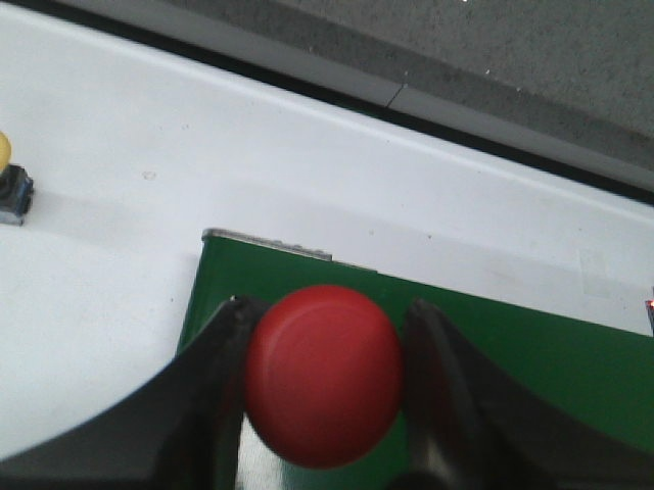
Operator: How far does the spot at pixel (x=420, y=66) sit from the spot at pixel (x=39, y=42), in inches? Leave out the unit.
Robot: 11.5
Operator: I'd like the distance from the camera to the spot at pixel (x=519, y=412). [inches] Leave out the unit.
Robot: 2.9
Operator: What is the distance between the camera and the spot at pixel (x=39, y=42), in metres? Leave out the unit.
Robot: 0.385
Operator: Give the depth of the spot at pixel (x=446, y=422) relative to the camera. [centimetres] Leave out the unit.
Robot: 8.7
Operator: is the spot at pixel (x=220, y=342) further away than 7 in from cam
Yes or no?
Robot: No
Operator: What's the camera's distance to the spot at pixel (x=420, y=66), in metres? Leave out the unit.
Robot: 0.390
